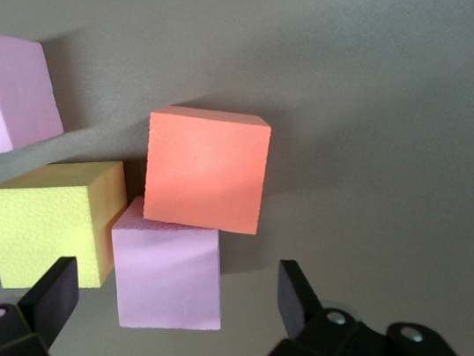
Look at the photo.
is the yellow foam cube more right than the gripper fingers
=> nope
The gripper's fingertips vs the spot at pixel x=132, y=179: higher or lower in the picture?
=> lower
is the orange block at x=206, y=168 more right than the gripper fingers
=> yep
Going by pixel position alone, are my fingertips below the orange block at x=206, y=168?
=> yep
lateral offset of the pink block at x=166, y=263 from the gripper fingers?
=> 0.3 inches left
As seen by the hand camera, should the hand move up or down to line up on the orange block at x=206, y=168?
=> up
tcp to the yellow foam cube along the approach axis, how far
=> approximately 1.0 inches
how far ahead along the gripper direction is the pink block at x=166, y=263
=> approximately 1.1 inches
